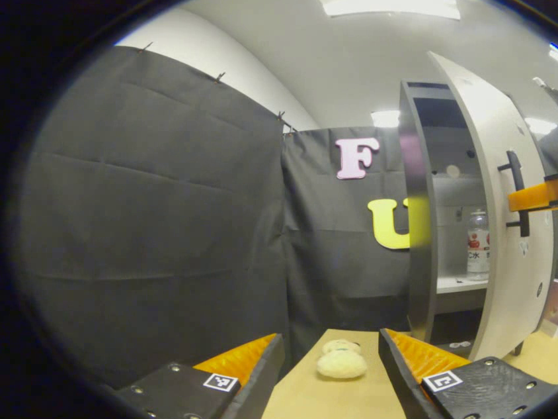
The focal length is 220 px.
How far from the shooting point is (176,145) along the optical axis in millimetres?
795

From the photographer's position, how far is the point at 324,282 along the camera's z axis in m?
1.037

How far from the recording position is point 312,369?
48.9 centimetres

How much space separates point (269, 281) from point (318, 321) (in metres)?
0.373

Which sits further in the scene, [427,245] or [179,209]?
[179,209]

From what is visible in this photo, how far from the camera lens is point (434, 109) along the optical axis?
0.492 m

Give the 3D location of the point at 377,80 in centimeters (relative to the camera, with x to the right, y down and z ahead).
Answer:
(119.8, -207.2, 217.3)

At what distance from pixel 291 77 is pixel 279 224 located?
2.511 metres

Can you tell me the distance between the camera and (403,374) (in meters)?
0.061

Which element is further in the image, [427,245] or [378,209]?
[378,209]

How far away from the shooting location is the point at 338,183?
125.6 cm

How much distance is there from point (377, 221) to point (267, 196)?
652 mm

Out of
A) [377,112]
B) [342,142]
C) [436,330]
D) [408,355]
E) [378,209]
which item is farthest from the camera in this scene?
[377,112]

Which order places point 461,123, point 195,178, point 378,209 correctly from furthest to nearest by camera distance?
point 378,209
point 195,178
point 461,123

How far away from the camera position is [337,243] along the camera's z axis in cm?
107.7

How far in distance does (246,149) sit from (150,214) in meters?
0.702

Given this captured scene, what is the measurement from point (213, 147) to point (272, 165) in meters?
0.468

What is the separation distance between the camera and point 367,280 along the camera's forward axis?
3.111ft

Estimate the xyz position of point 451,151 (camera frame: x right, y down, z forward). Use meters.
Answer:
(0.647, -0.280, 0.591)

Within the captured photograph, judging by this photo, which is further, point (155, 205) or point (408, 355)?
point (155, 205)

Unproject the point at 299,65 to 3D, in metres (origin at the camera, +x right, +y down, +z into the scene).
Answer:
(0.120, -2.152, 2.182)

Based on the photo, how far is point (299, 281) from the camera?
3.564ft

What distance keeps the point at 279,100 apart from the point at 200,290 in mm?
2581
